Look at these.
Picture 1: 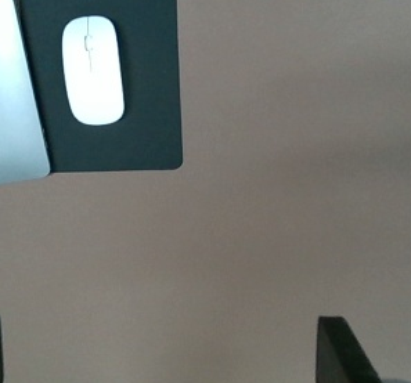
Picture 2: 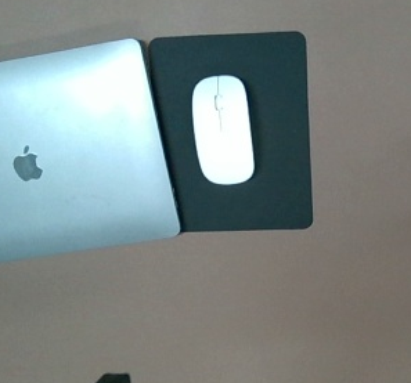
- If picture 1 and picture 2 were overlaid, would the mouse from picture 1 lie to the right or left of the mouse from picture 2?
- left
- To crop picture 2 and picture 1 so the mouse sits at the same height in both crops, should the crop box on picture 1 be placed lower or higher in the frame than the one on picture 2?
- higher
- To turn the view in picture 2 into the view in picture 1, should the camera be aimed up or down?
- down
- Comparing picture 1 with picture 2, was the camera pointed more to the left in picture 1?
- no
